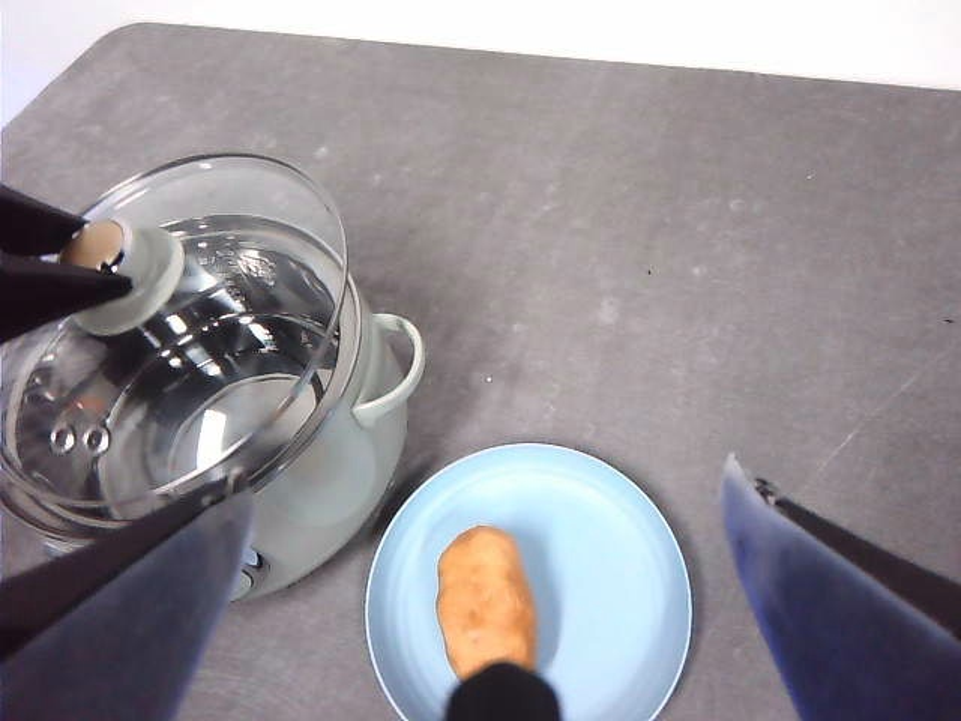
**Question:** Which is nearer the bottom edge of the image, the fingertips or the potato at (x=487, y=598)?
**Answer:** the potato at (x=487, y=598)

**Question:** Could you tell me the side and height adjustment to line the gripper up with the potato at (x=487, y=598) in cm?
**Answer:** left 0.3 and down 19.6

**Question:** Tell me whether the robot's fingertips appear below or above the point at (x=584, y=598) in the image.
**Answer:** above

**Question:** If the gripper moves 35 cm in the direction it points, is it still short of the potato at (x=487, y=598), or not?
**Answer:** no

